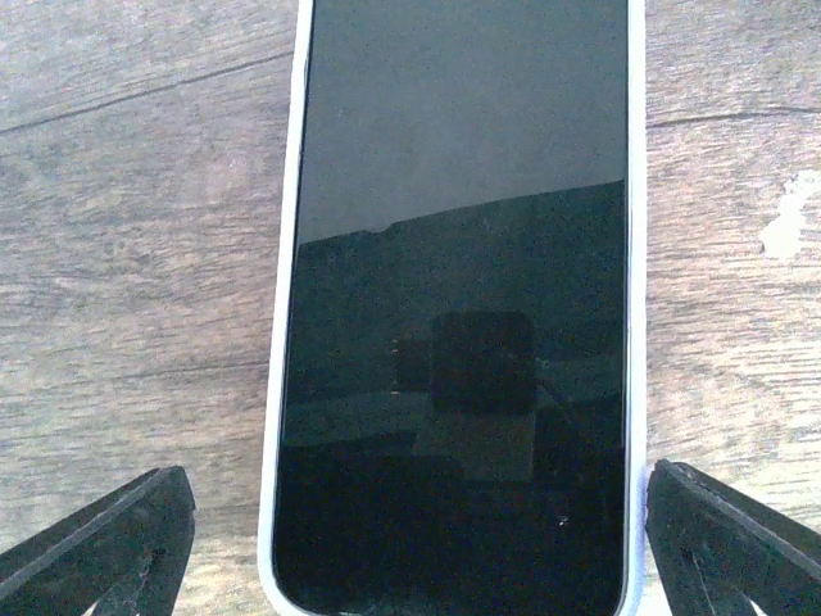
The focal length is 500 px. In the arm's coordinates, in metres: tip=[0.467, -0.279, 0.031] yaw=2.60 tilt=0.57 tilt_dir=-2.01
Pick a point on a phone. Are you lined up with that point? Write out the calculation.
Phone: at (454, 456)
Where the gripper would land: (421, 488)
Gap right in the image ≈ 0.008 m
Gap up in the image ≈ 0.007 m
Image right, in the arm's axes = (cos(yaw), sin(yaw)) = (cos(2.60), sin(2.60)) = (-0.857, 0.516)
Image up, in the arm's axes = (-sin(yaw), cos(yaw)) = (-0.516, -0.857)
Move = gap right × image right + gap up × image up = 0.008 × (-0.857, 0.516) + 0.007 × (-0.516, -0.857) = (-0.010, -0.002) m
Goal = tip + move = (0.467, -0.279) + (-0.010, -0.002) = (0.457, -0.281) m
Distance to move = √((-0.010)² + (-0.002)²) = 0.010 m
Lined up (within 0.02 m)? 0.010 < 0.02, so yes
